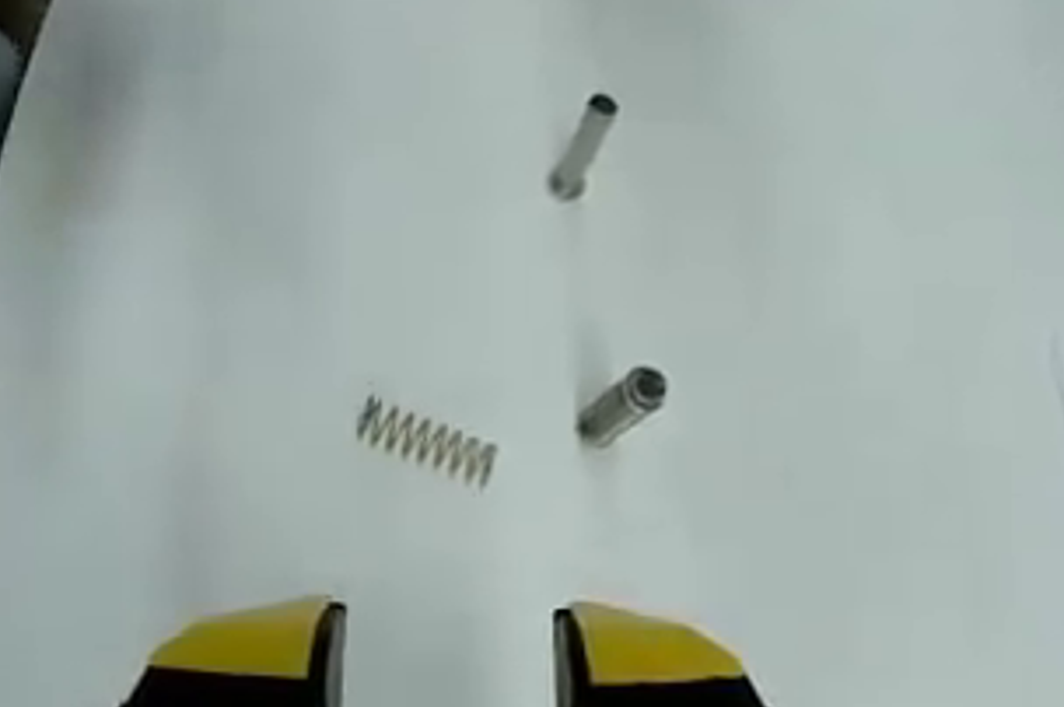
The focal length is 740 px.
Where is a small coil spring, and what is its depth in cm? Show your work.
Position in the image: (400, 432)
Endpoints: (363, 416), (492, 469)
Size in pixels = sqrt((492 - 363)^2 + (469 - 416)^2) = 139 px
Physical size ≈ 5.2 cm
Distance from the camera = focal length * physical size / size in pixels = 740 * 5.2 / 139 = 27.7 cm
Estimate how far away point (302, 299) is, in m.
0.288
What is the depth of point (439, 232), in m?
0.307
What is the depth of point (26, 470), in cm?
24.5
